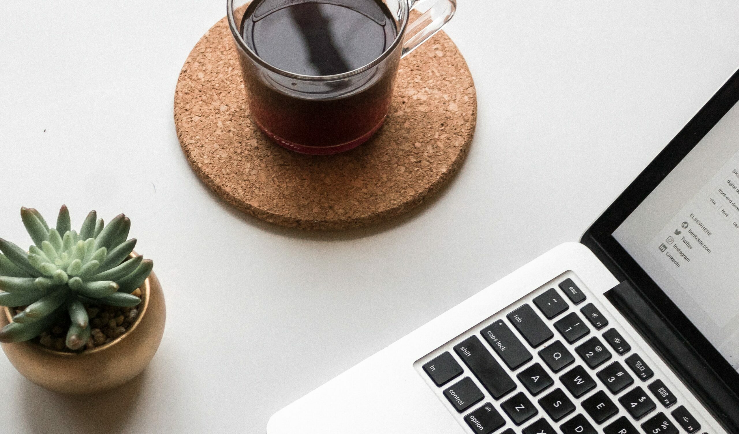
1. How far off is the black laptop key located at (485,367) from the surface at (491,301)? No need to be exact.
4cm.
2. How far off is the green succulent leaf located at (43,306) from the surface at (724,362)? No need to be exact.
37cm.
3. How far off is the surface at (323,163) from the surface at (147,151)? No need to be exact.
11cm.
